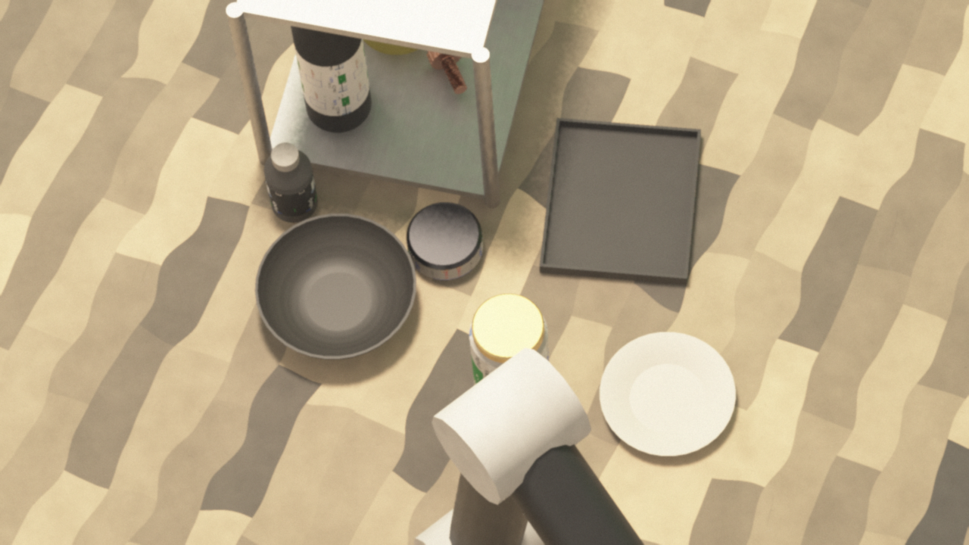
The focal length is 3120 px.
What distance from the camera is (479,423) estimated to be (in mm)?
2778

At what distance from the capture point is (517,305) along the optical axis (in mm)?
3311

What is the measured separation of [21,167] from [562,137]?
0.621 metres

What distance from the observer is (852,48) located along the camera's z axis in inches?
141.62

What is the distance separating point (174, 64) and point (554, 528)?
40.67 inches

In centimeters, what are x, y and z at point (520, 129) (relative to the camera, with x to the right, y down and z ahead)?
(4.1, -16.3, 356.7)

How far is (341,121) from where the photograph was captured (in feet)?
11.610

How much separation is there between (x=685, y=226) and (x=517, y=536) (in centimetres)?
54.9

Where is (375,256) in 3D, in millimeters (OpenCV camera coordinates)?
(-122, -17, 3487)

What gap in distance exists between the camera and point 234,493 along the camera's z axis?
11.095ft

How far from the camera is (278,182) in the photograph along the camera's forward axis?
345.2cm

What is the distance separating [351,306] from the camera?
3.471 metres

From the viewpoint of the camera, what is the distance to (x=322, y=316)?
11.376 feet

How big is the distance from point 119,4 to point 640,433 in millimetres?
822
